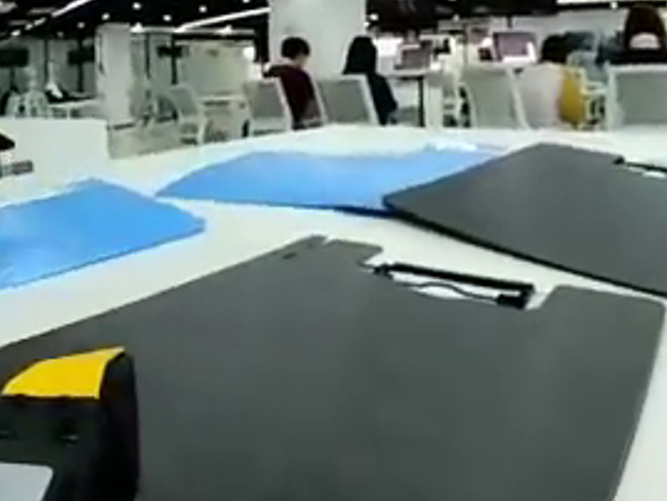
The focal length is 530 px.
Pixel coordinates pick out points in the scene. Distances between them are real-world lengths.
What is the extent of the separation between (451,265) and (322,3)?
5.97 m

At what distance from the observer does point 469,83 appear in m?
3.03

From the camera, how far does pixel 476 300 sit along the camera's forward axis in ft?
0.88

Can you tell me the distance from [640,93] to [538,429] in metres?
2.64

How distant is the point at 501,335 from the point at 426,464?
91 millimetres

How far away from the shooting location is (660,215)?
0.34 meters

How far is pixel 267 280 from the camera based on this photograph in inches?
12.03

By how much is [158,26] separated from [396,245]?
6472 millimetres

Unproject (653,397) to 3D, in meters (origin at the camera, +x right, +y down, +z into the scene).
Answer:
(0.121, 0.065, 0.176)

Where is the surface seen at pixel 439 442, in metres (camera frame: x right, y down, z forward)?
(0.033, 0.067, 0.170)

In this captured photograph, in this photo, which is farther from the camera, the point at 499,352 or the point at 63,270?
the point at 63,270

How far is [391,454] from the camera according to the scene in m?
0.17

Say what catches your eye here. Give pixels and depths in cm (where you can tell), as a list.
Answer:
- blue folder (299, 178)
- metal clip (456, 285): 29.4 cm

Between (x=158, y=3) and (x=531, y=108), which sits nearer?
(x=531, y=108)

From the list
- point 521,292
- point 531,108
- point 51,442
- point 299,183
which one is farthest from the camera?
point 531,108

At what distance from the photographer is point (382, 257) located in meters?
0.36

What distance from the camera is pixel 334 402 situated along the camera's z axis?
19.7cm

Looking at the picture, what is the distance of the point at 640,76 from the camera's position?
2174 mm
